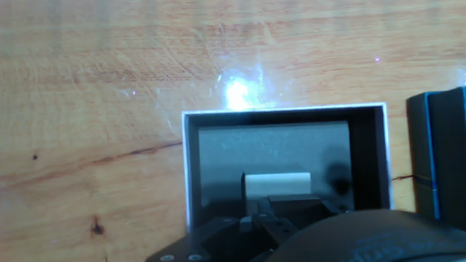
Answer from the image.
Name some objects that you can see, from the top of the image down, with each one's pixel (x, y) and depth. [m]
- dark blue box: [437, 120]; 0.273 m
- open black box: [352, 140]; 0.299 m

